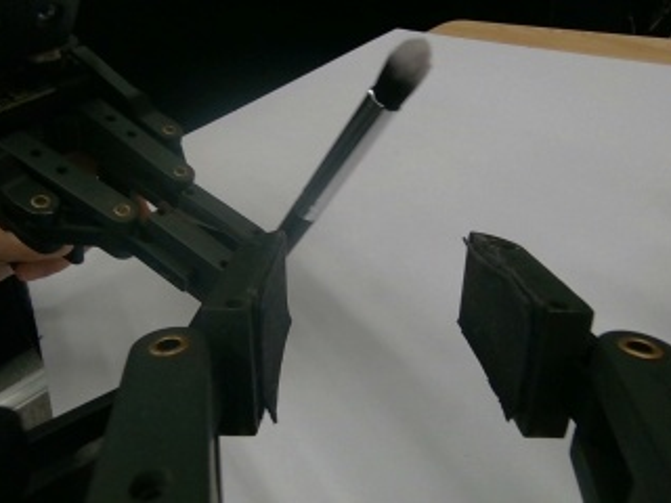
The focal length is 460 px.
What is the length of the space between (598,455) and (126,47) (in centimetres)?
98.5

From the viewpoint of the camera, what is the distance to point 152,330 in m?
0.28

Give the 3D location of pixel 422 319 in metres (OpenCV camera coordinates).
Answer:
(0.044, 0.035, 0.231)

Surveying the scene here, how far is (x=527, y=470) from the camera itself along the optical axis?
168 millimetres

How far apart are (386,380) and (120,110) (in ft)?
0.53

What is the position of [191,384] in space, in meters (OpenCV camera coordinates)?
(-0.020, 0.018, 0.062)

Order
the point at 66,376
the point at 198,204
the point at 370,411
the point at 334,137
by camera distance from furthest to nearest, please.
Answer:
the point at 334,137 > the point at 66,376 > the point at 370,411 > the point at 198,204

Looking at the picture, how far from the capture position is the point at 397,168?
1.127 ft

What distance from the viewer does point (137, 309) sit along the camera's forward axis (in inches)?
11.61

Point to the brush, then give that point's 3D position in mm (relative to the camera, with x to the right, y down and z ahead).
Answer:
(344, 158), at (2, -21, 104)

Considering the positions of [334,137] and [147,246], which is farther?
[334,137]

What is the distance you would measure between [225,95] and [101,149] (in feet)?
2.82

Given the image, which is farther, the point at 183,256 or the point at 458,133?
the point at 458,133

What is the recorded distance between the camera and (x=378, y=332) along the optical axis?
0.764ft

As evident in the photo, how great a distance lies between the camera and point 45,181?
0.14m

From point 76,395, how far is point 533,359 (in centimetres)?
25.7

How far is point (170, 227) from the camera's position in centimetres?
14.3

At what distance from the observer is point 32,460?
6.3 cm
